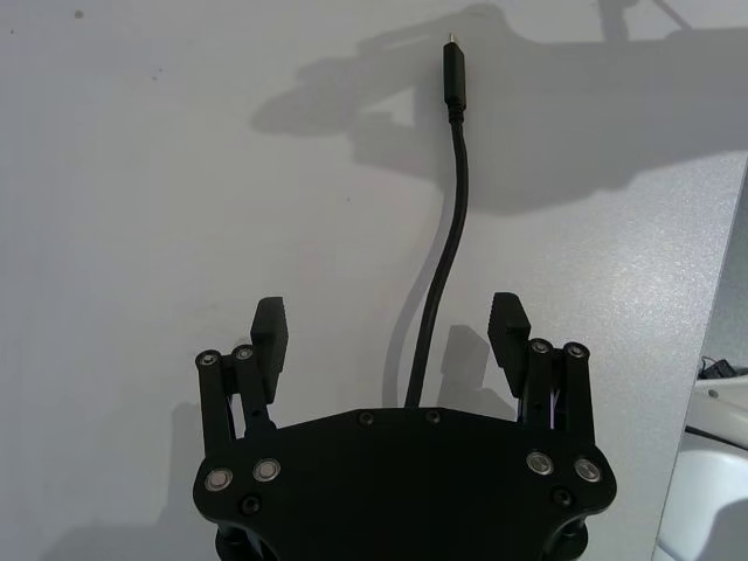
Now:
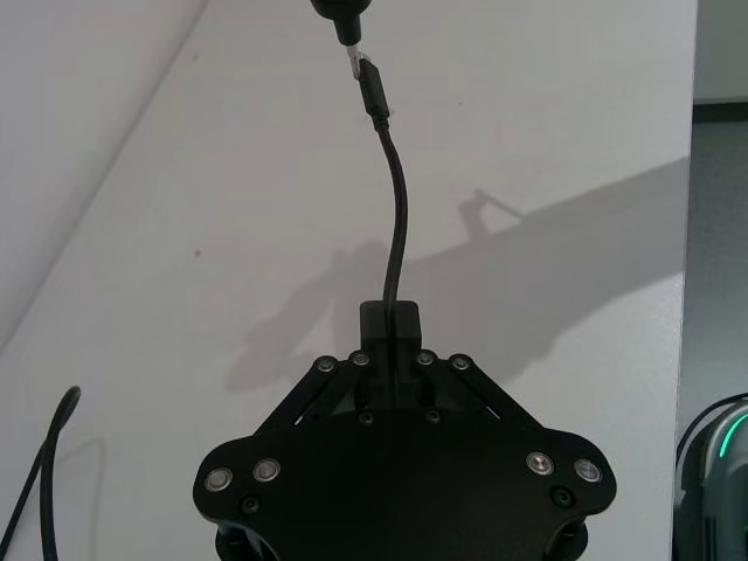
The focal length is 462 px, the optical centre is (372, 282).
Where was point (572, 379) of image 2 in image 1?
[593, 286]
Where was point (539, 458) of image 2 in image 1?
on the gripper
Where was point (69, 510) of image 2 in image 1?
out of view
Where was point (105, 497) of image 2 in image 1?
out of view
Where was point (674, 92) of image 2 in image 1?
out of view
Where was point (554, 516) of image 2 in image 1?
on the gripper
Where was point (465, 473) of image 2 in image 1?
on the gripper
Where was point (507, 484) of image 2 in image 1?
on the gripper
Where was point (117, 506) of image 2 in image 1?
out of view
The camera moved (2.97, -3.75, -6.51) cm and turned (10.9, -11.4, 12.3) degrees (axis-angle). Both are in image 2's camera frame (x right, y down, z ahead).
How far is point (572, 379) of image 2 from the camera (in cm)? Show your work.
Same point in image 1: (593, 286)
Lens distortion: small
With the camera's turn undone = (593, 286) rotated by (-10.9, 11.4, -12.3) degrees = (727, 316)
Shift in x = 727 - 572 = 155 px
Pixels from centre = 727 - 372 = 355 px
Depth = (focal length * move right - pixels from centre * move ahead) / shift = (462 * 2.97 - 355 * (-6.51)) / 155 = (1372.14 - (-2311.05)) / 155 = 3683.19 / 155 = 23.8 cm
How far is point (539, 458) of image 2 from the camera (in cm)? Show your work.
Same point in image 1: it moves with the camera, so can't triangulate
Depth by eye ≈ 10.9 cm
